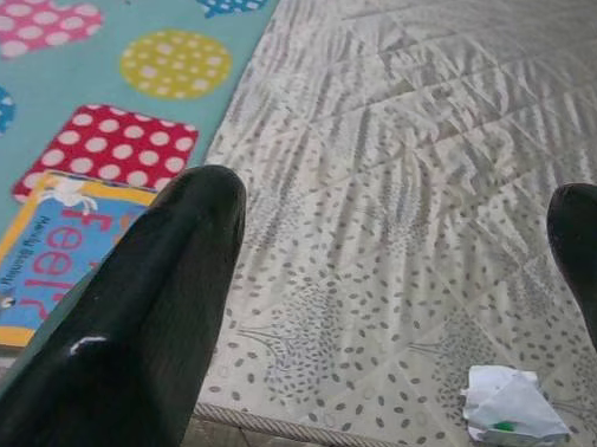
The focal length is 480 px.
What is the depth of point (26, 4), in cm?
58.9
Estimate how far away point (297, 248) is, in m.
0.472
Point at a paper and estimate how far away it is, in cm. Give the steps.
Location: (505, 410)
Edge pixels: (466, 401), (555, 412)
Size in the image = √((555 − 466)² + (412 − 401)²) = 90 px
True size ≈ 7.3 cm
Depth = focal length × true size / size in the image = 480 × 7.3 / 90 = 38.9 cm
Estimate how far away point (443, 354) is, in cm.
44.2
